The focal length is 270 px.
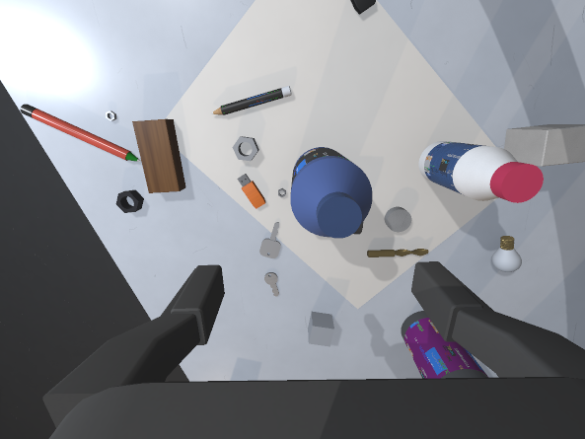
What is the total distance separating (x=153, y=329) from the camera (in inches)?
2.92

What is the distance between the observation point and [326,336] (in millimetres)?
380

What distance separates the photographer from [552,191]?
33.8cm

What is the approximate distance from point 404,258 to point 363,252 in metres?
0.057

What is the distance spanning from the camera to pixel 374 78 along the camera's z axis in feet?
0.979

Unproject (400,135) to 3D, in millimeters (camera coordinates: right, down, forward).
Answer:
(126, -98, 318)

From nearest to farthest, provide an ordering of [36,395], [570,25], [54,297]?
[570,25]
[54,297]
[36,395]

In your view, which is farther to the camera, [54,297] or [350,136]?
[54,297]

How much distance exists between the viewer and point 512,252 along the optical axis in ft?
1.118

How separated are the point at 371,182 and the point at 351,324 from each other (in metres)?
0.213

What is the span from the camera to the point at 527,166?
0.667 ft

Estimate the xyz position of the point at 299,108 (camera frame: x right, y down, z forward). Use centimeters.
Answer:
(0.8, -12.8, 31.0)

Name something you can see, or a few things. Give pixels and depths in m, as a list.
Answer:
- nut [239, 151]: 0.317 m
- cap [398, 219]: 0.340 m
- plug [252, 191]: 0.336 m
- pen [254, 101]: 0.299 m
- key [271, 244]: 0.364 m
- bottle [325, 182]: 0.205 m

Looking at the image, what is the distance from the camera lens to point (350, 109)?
310 mm

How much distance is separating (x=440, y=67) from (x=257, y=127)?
0.210 metres

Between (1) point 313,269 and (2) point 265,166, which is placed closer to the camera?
(2) point 265,166

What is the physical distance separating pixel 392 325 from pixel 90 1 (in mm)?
542

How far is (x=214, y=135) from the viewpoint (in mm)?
322
